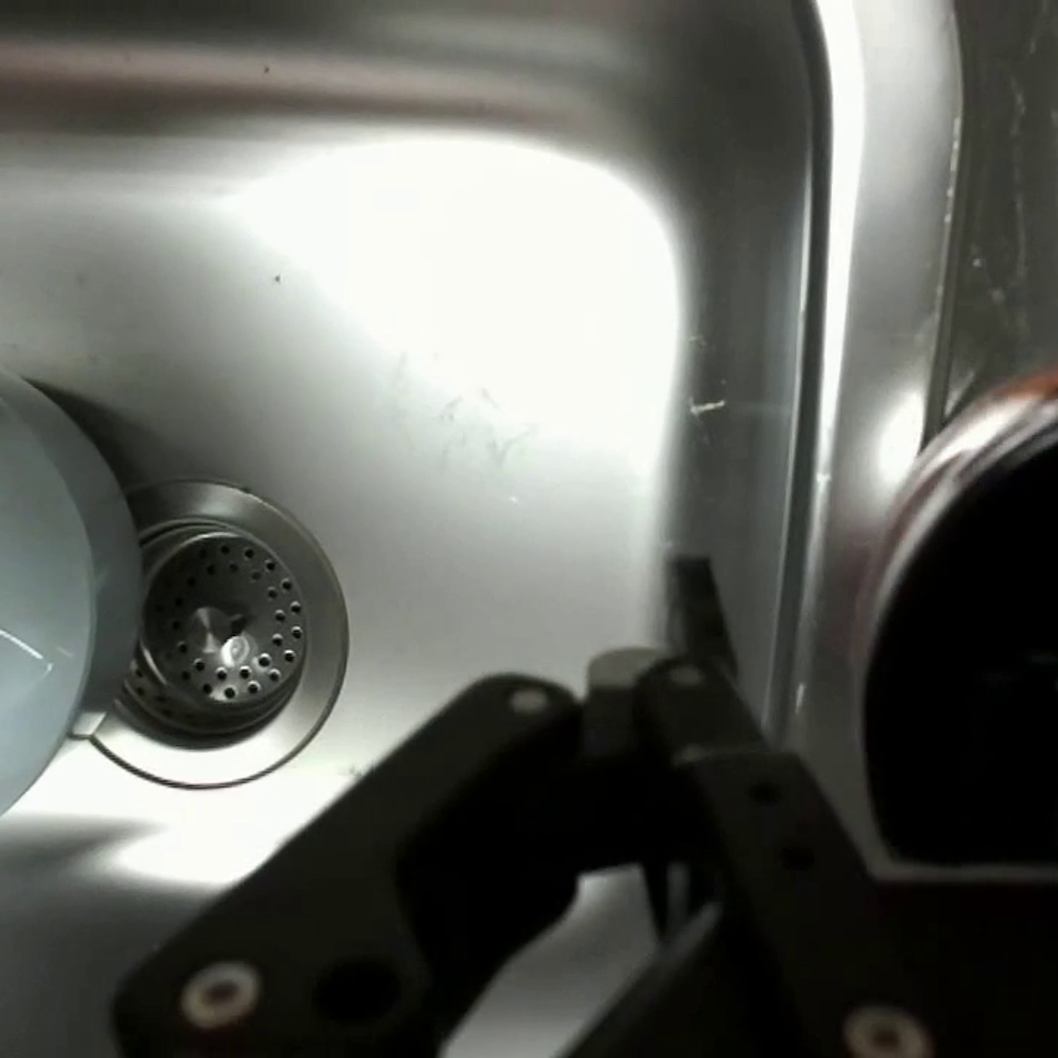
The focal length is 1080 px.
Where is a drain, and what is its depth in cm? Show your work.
Pixel: (241, 651)
Edge pixels: (206, 785), (250, 493)
Apparent span = √((250 - 206)² + (785 - 493)²) = 295 px
Physical span ≈ 11.5 cm
Distance from the camera = focal length × physical span / apparent span = 1080 × 11.5 / 295 = 42.1 cm
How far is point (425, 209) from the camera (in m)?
0.390
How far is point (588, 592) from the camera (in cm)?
39.9
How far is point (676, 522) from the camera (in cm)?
39.2
